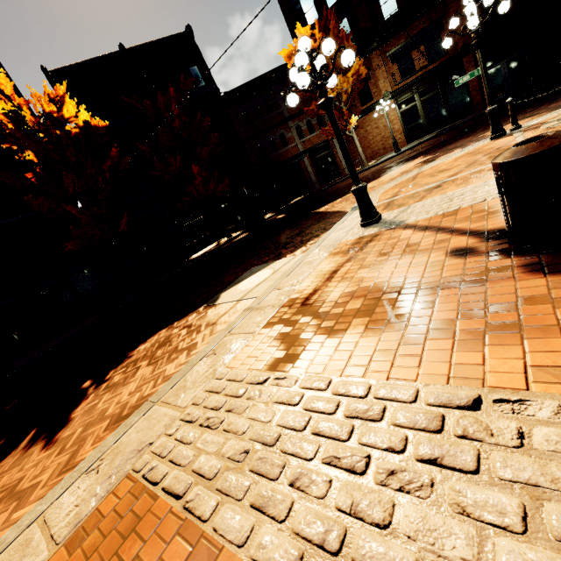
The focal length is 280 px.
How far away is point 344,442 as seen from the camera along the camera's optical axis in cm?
176

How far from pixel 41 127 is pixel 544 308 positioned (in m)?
17.2

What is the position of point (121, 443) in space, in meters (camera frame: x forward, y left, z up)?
(2.91, 1.65, -1.69)

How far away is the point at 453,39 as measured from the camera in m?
18.1

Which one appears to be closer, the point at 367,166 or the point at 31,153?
the point at 31,153

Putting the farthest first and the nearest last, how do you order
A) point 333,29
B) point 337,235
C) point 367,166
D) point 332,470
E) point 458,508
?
point 367,166
point 333,29
point 337,235
point 332,470
point 458,508

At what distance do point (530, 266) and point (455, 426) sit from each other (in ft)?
5.98

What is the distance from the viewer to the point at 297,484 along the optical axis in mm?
1661

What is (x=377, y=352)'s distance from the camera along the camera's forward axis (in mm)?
2400

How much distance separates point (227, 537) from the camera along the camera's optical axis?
1570 millimetres

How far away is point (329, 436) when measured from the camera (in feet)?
6.07

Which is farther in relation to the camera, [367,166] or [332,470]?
[367,166]

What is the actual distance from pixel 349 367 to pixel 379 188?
943 centimetres

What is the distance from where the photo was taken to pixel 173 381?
3602 millimetres

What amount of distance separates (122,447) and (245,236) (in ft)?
51.9

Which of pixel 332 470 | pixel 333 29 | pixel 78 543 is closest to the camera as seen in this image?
pixel 332 470

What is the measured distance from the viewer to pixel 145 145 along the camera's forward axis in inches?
680

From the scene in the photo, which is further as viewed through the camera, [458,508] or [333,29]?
[333,29]

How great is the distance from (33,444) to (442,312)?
5.87 meters

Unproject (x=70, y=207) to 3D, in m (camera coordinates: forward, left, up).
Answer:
(12.93, 9.68, 3.37)

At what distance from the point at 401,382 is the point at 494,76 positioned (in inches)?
1007

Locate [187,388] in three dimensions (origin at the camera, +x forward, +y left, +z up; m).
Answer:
(3.30, 1.10, -1.28)

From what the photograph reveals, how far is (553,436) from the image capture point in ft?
4.29
